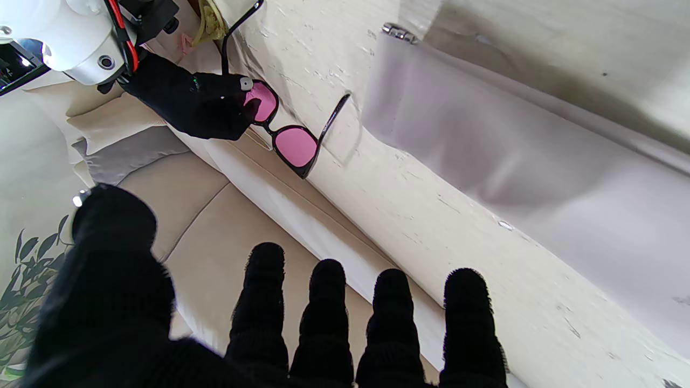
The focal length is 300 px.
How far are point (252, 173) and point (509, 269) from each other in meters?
0.449

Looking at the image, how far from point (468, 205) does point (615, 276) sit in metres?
0.085

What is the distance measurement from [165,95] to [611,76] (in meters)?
0.342

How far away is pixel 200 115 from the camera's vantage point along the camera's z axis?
0.323 metres

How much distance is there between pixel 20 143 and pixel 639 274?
108.5cm

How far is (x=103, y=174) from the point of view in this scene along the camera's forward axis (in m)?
0.640

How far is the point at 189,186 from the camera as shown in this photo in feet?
1.909

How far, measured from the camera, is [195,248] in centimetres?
50.2

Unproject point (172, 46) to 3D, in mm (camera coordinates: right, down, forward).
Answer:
(-194, -189, 359)

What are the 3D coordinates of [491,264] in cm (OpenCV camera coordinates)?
(13.3, 5.3, 24.2)

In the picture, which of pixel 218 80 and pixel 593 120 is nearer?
pixel 593 120

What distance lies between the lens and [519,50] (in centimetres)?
11.0

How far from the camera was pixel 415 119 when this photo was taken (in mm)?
138

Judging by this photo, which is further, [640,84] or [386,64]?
[386,64]

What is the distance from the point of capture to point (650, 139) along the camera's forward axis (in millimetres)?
97

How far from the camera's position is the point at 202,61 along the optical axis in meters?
0.409

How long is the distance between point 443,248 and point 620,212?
0.591ft

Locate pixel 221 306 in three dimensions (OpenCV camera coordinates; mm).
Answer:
(-168, 165, 453)

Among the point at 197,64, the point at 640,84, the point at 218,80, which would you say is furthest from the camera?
the point at 197,64

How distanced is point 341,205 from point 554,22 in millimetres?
429

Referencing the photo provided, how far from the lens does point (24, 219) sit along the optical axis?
61.3 cm

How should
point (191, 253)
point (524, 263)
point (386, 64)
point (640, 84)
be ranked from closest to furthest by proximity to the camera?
point (640, 84), point (386, 64), point (524, 263), point (191, 253)

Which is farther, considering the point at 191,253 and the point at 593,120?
the point at 191,253
